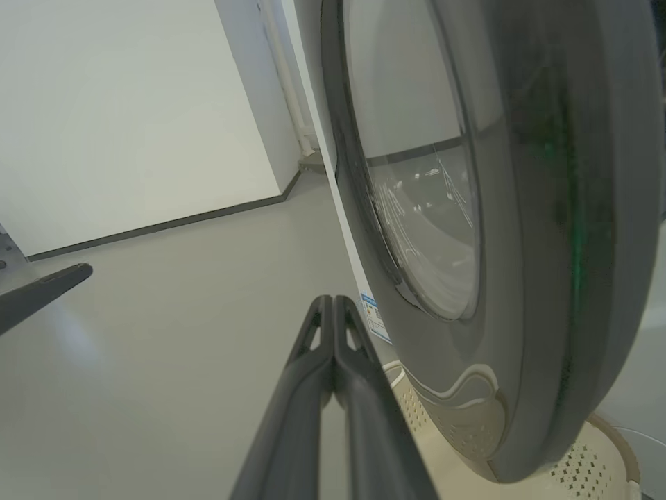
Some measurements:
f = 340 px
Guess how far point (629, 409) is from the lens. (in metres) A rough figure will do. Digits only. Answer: 0.33
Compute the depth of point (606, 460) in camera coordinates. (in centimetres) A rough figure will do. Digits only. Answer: 34
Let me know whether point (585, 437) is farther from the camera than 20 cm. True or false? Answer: True.
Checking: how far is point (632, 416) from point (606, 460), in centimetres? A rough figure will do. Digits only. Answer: 5
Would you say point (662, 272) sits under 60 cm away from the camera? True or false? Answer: True.
